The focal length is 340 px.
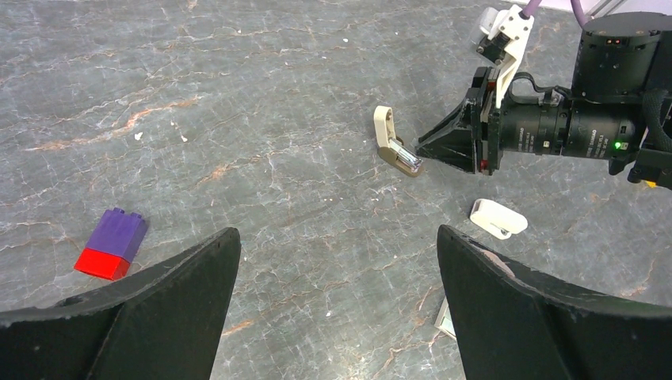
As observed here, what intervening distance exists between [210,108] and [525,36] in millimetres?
342

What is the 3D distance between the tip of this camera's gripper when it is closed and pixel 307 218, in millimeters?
254

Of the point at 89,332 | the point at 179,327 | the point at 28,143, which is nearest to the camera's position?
the point at 89,332

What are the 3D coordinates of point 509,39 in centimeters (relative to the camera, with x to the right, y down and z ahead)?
(13.6, -12.2, 27.4)

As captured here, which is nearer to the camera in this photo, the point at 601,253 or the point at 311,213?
the point at 311,213

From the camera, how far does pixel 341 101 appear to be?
0.479 meters

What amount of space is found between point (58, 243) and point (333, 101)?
13.61 inches

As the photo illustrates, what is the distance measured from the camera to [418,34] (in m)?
0.581

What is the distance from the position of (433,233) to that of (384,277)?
0.300 ft

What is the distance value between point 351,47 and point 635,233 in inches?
21.39

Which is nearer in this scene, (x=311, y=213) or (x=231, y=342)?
(x=231, y=342)

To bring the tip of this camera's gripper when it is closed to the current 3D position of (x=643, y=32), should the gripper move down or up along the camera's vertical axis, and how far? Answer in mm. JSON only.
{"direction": "up", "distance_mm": 132}

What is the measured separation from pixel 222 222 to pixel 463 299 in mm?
307

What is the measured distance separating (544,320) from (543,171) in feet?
1.808

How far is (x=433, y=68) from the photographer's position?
0.559 metres

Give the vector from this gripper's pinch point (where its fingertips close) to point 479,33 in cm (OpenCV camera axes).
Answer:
(12.0, -15.3, 14.2)

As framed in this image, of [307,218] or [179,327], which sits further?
[307,218]

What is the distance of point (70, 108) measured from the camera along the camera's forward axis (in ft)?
1.214

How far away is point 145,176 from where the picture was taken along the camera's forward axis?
14.42 inches

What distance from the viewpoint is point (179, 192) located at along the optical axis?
0.370 m

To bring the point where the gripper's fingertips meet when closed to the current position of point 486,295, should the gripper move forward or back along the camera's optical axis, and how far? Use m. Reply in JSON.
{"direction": "back", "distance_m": 0.051}

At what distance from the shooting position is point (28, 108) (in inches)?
14.11

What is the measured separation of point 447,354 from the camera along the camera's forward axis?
386 millimetres

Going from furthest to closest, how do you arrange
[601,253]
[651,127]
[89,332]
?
[601,253]
[651,127]
[89,332]

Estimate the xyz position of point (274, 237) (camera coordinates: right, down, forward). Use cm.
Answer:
(-7.4, 5.2, 38.0)

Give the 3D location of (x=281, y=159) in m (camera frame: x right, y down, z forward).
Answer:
(-0.073, -0.039, 0.419)

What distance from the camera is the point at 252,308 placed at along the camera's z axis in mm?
347
